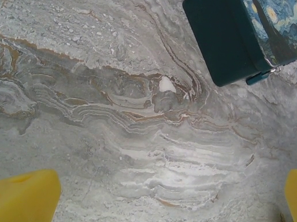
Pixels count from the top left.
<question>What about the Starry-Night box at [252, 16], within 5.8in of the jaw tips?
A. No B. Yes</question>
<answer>A</answer>
